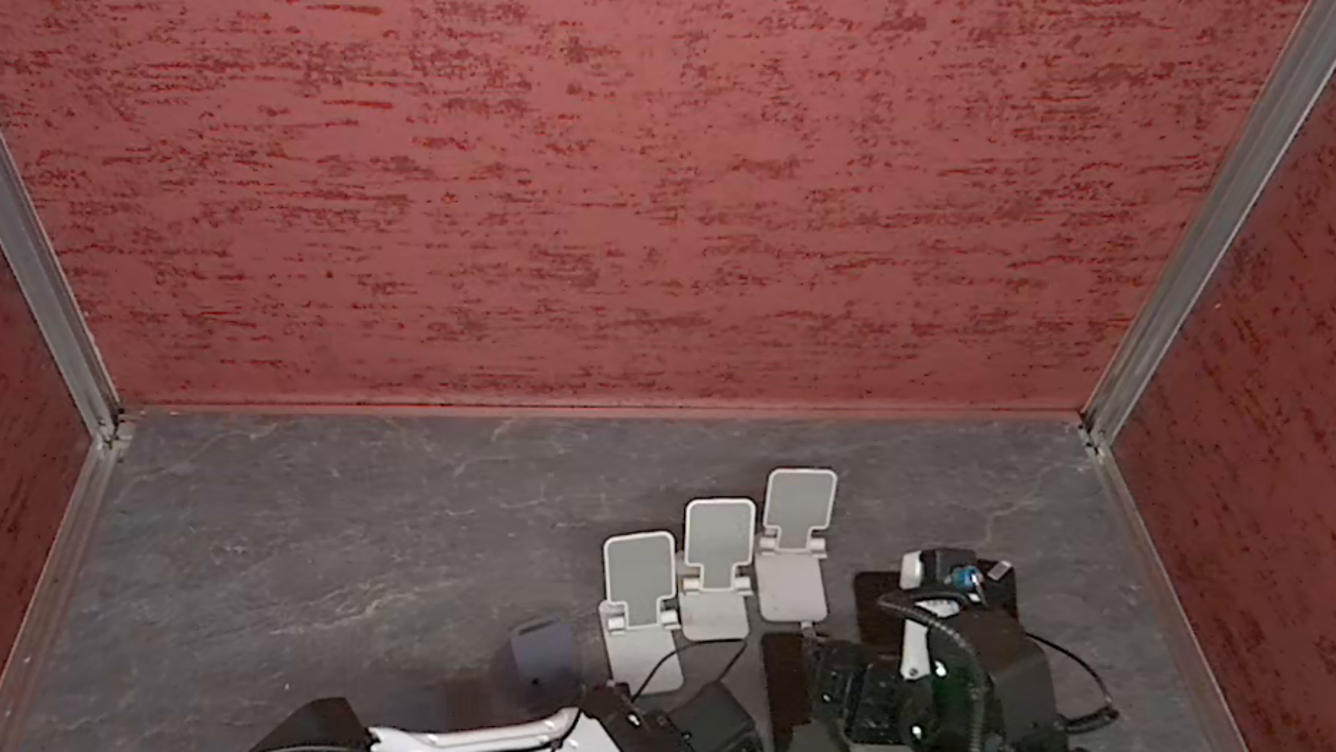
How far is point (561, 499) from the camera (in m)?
1.16
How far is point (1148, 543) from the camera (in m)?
1.19
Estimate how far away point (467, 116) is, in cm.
96.4
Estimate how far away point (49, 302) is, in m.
1.12
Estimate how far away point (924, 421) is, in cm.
123.4
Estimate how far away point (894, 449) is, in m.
1.21
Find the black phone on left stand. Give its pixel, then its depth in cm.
(782, 707), 98.0 cm
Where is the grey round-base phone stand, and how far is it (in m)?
(542, 654), 0.955 m
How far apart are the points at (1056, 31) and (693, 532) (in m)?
0.54
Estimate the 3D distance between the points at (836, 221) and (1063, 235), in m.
0.24
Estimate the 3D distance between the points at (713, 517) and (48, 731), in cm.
65.8
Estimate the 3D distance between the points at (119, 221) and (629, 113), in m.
0.53
